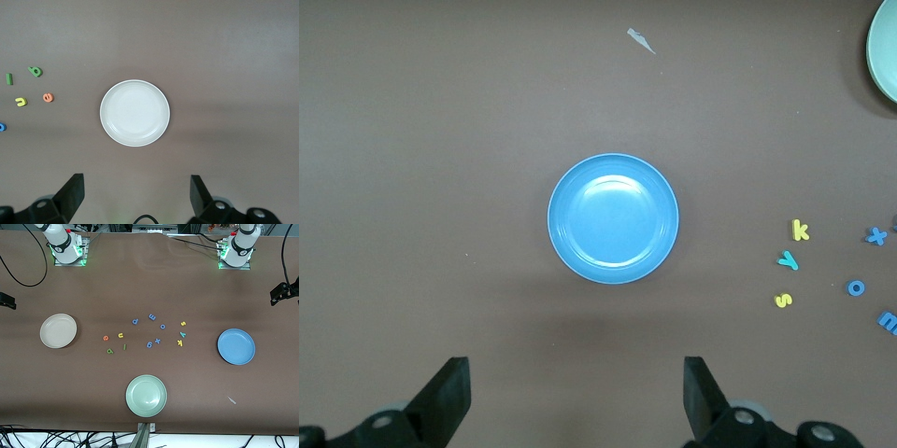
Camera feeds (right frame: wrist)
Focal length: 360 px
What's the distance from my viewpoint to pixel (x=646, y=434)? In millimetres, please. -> Around 598 millimetres
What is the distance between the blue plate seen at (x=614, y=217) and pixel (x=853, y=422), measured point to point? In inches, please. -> Around 20.3 inches
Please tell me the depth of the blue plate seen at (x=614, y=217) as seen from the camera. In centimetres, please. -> Around 56.4 centimetres
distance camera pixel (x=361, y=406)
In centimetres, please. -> Around 60.7 centimetres
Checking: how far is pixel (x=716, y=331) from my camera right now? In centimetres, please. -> Around 58.0 centimetres
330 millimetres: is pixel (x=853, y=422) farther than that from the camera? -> Yes
